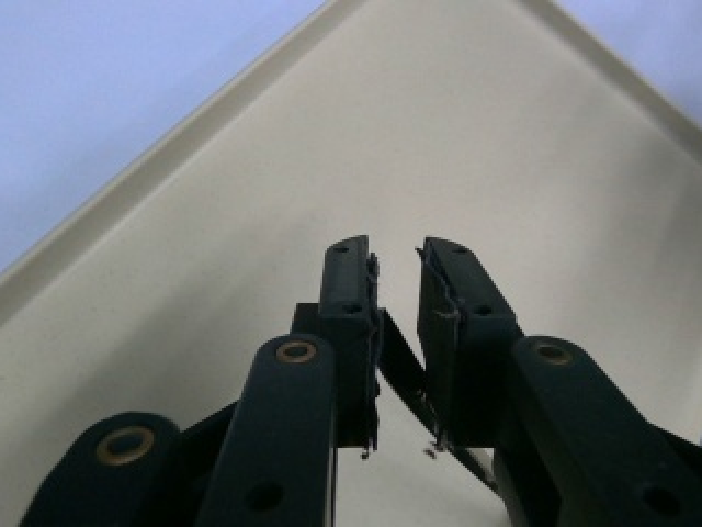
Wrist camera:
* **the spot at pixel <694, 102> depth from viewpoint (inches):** 11.9
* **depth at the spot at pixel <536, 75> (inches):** 10.2
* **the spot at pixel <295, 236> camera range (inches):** 7.2
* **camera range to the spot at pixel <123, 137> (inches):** 6.9
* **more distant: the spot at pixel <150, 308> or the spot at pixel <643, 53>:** spot at pixel <643, 53>
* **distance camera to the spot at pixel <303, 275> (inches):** 7.1
